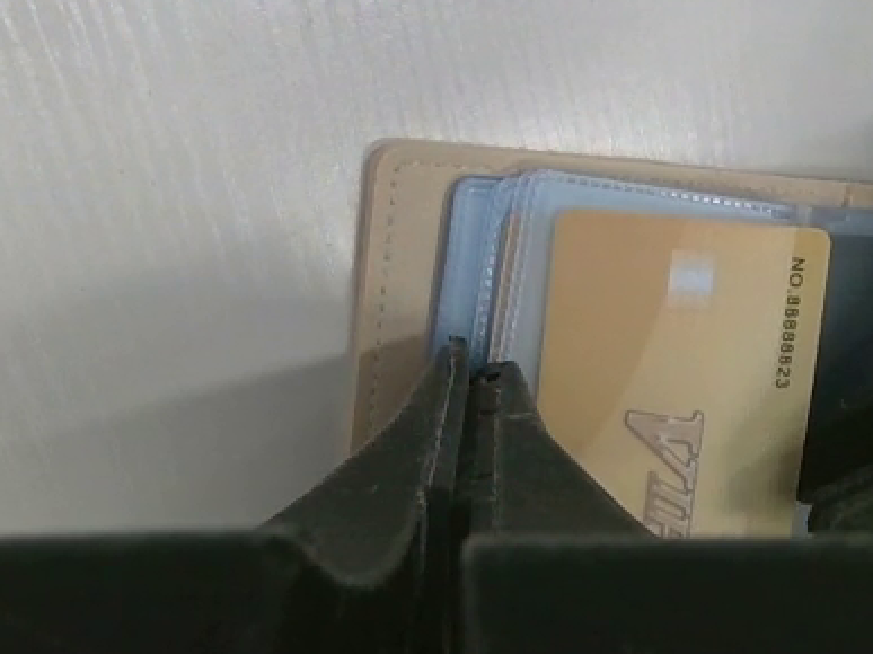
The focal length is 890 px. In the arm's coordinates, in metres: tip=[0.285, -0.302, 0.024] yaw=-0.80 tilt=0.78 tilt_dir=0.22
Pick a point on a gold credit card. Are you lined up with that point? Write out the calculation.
Gold credit card: at (682, 321)
Where the gripper would land if lowered straight down: (465, 365)
Offset right in the image: about 0.035 m
Offset up in the image: about 0.008 m
Image right, in the arm's axes = (cos(yaw), sin(yaw)) = (cos(-0.80), sin(-0.80)) = (0.697, -0.717)
Image up, in the arm's axes = (-sin(yaw), cos(yaw)) = (0.717, 0.697)
Move = offset right * image right + offset up * image up = 0.035 * (0.697, -0.717) + 0.008 * (0.717, 0.697) = (0.030, -0.020) m
New position = tip + move = (0.285, -0.302) + (0.030, -0.020) = (0.315, -0.322) m
Length of the move = sqrt(0.030^2 + (-0.020)^2) = 0.036 m
Lined up (within 0.02 m)? 0.036 >= 0.02, so no
